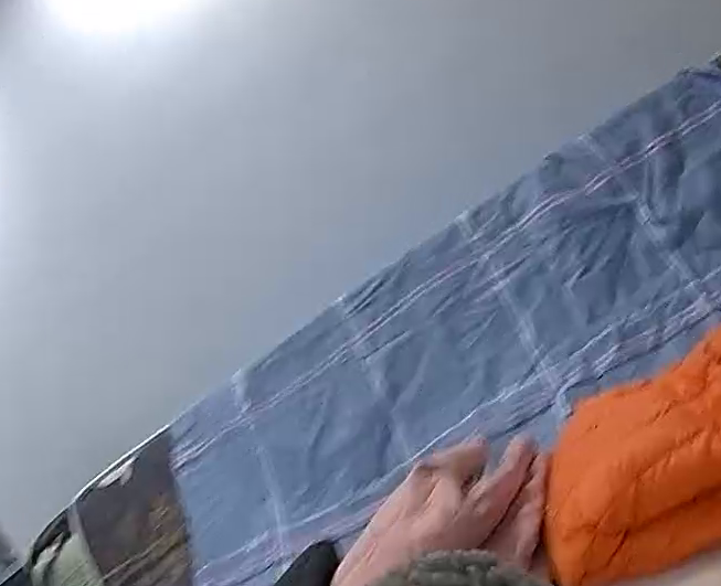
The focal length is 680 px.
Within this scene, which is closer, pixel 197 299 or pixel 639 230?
pixel 639 230

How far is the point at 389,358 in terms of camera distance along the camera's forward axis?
141.1cm

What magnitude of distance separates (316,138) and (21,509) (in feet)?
4.89

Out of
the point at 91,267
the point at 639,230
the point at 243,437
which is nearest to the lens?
the point at 639,230

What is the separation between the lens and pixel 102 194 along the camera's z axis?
1.77 meters

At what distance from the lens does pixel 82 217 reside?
1793mm

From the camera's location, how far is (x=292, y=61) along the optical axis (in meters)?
1.59

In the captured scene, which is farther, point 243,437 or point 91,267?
point 91,267

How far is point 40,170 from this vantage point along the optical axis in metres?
1.82

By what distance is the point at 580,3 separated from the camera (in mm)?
1415

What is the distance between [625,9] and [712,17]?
0.672 ft

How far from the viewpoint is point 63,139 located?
1.79m

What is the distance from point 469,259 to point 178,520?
91.4cm

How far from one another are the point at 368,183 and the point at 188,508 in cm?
86.2

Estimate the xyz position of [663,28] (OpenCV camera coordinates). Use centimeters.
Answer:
(66.1, -63.7, 137.2)

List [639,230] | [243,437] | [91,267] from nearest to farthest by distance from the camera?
1. [639,230]
2. [243,437]
3. [91,267]

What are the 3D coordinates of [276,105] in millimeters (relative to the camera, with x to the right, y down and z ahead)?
(-199, -461, 1614)

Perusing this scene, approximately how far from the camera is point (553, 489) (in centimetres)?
55.0

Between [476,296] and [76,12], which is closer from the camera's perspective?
[476,296]

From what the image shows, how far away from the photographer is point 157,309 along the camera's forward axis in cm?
174.4

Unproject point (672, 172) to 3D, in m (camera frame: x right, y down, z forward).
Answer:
(0.601, -0.263, 1.240)

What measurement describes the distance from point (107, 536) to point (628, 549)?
60.72 inches

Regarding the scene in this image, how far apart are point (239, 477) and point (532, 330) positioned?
0.72 metres
